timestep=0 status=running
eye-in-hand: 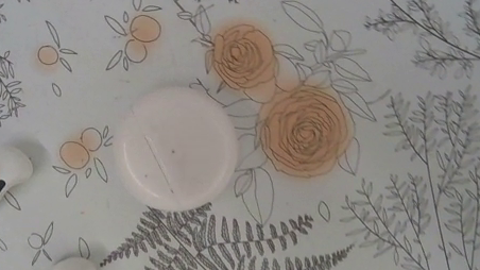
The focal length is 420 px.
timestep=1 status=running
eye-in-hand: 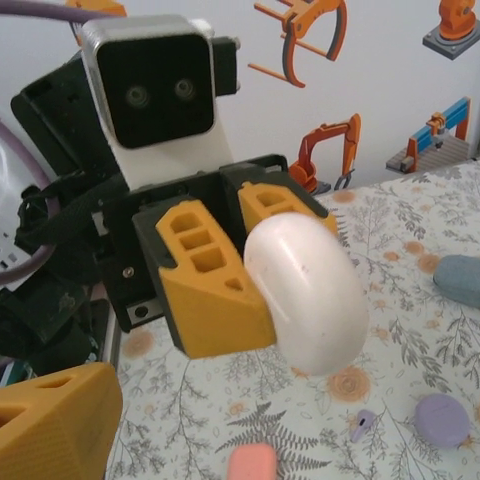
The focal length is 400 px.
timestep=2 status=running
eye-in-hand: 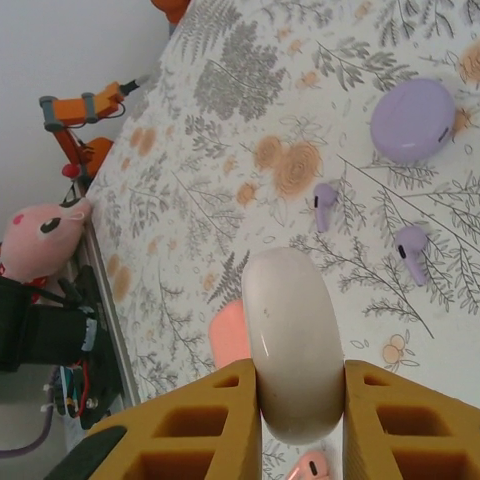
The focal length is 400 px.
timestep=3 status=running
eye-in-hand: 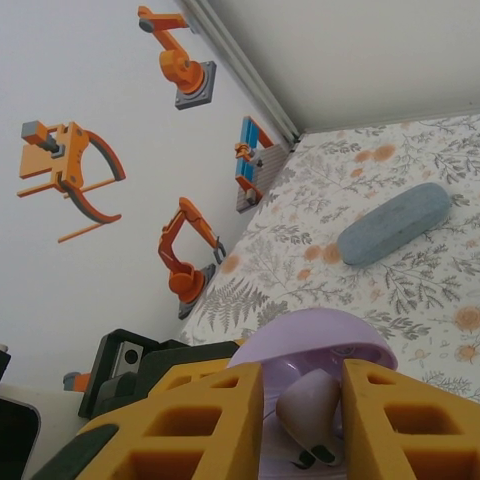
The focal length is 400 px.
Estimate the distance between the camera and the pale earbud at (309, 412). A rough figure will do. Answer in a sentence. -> The z-distance from the camera to the pale earbud at (309, 412) is 4 in.
